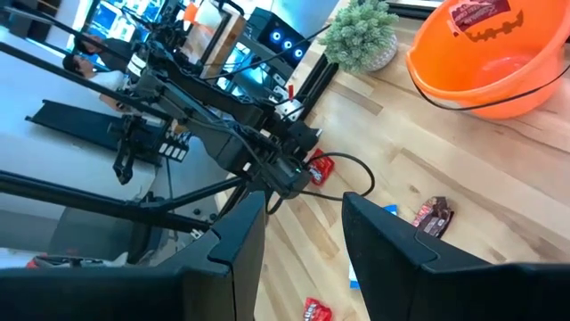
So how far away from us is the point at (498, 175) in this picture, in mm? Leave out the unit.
388
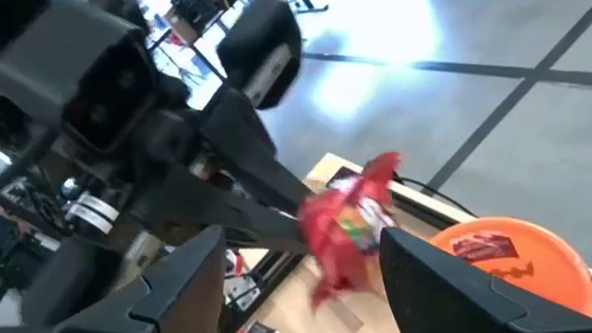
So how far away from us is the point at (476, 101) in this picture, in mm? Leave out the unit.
2014
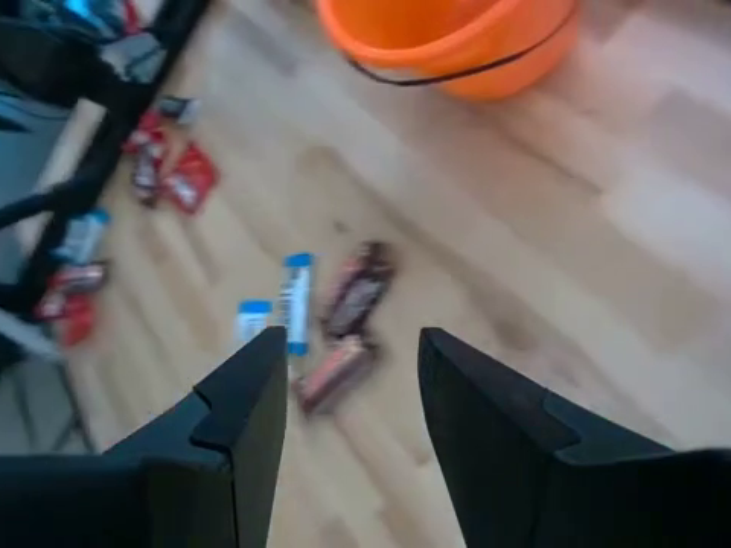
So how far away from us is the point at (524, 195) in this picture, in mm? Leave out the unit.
369
